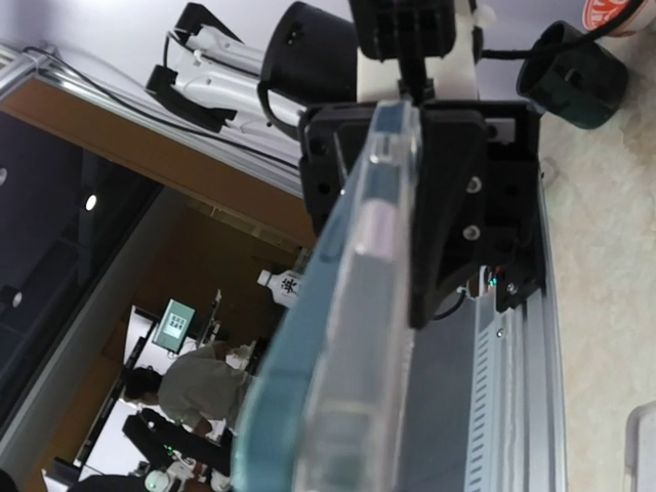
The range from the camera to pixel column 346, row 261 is 0.08 meters.
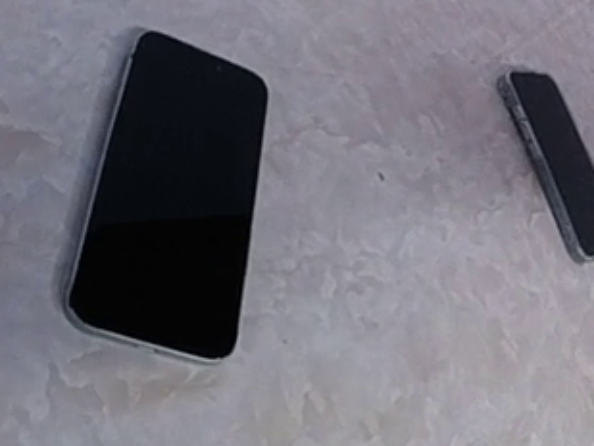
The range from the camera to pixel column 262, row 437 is 0.27 meters.
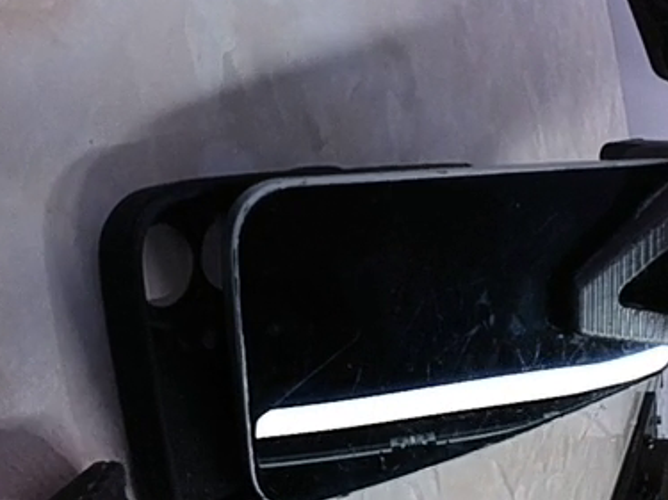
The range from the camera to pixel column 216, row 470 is 0.13 meters.
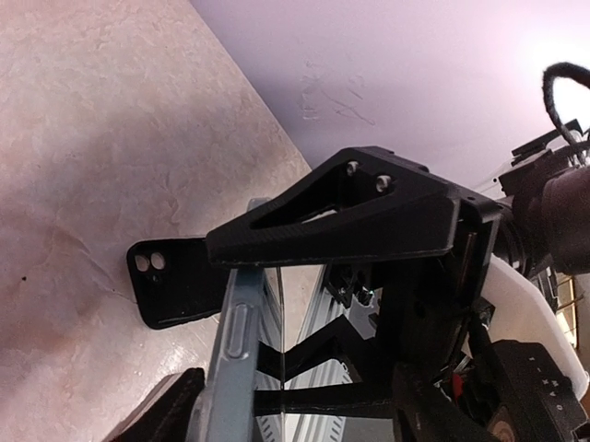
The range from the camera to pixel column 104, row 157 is 0.26 meters.
